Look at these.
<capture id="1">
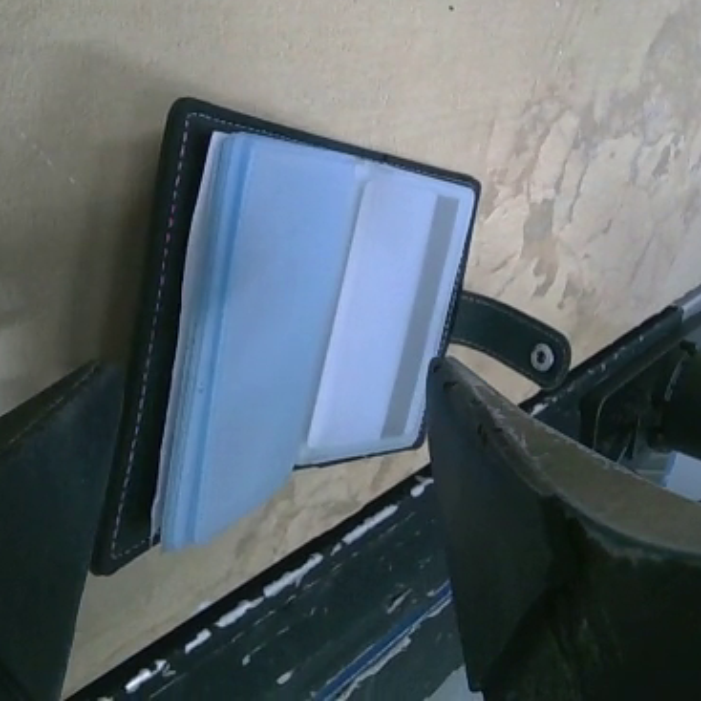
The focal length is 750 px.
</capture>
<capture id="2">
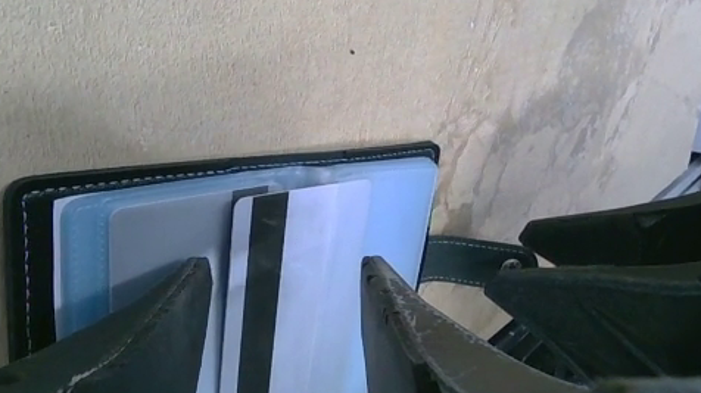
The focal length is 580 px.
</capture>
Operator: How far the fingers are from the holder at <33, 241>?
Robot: roughly 2 inches
